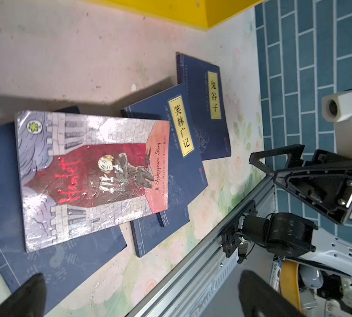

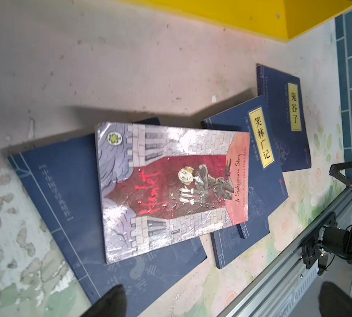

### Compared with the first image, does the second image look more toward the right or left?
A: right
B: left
B

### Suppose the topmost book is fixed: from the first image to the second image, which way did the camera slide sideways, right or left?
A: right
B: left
B

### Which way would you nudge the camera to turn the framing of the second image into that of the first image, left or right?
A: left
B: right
B

